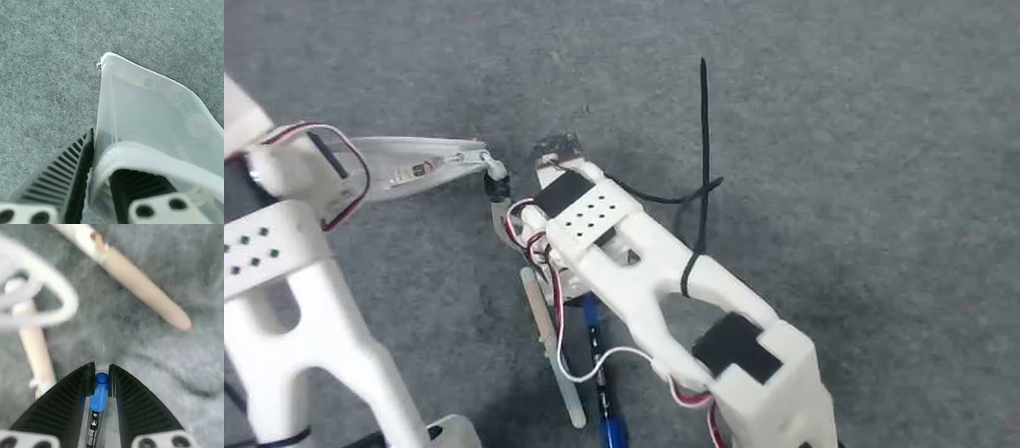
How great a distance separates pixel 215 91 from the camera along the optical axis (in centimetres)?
30.3

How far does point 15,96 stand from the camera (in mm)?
270

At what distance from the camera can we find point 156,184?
0.087 metres

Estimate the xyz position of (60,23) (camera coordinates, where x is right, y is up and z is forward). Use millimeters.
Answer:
(-67, 117, 281)

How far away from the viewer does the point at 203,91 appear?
301 mm

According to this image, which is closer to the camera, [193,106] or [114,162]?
[114,162]

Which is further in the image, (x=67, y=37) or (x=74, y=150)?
(x=67, y=37)

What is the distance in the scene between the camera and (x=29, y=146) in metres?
0.270

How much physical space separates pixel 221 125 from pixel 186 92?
6.9 cm

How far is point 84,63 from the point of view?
0.282 m

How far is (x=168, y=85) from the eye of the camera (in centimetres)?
29.4

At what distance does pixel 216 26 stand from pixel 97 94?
0.674 ft

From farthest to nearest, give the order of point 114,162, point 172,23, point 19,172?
point 172,23 > point 19,172 > point 114,162

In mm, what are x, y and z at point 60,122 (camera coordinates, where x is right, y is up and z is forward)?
(-67, -13, 275)

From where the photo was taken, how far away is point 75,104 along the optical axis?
0.278 m

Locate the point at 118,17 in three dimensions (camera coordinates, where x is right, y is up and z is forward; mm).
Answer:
(9, 129, 291)

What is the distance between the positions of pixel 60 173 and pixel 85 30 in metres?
0.234

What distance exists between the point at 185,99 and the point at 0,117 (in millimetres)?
244

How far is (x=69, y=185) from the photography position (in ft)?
0.289

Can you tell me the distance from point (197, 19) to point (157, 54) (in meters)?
0.085

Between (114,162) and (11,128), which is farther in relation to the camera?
(11,128)

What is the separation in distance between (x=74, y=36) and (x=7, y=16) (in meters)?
0.086

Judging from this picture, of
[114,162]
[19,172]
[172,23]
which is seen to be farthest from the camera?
[172,23]
